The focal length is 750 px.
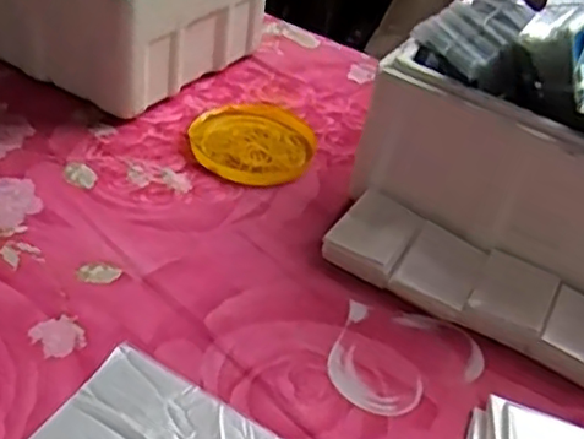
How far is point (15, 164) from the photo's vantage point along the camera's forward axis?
723 mm

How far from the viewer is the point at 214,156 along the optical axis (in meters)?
0.772

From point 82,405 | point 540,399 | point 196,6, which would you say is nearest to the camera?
point 82,405

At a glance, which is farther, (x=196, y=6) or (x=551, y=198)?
(x=196, y=6)

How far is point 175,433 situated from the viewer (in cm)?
51.5

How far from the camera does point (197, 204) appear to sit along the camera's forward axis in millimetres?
714

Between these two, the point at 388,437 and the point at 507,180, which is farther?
the point at 507,180

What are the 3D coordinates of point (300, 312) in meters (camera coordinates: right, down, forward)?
(0.007, 0.077, 0.622)

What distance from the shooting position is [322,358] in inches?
23.15

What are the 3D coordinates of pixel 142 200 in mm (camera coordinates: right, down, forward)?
(-142, -18, 706)

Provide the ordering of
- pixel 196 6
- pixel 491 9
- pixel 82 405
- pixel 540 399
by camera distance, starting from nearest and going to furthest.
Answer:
1. pixel 82 405
2. pixel 540 399
3. pixel 491 9
4. pixel 196 6

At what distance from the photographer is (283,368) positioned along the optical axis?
575 mm

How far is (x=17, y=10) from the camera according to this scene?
83.5 cm

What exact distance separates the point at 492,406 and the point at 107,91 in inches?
19.16

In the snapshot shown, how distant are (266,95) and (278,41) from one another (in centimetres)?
13.0

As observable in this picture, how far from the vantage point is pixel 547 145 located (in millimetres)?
608

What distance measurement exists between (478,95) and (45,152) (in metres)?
0.418

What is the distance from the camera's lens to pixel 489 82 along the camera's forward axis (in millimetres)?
633

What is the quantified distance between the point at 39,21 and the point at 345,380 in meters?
0.517

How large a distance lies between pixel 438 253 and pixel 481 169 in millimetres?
80

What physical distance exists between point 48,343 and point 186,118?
34.3 centimetres

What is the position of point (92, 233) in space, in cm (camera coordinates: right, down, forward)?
(-17.9, 1.3, 66.7)

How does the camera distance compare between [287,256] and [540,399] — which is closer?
[540,399]
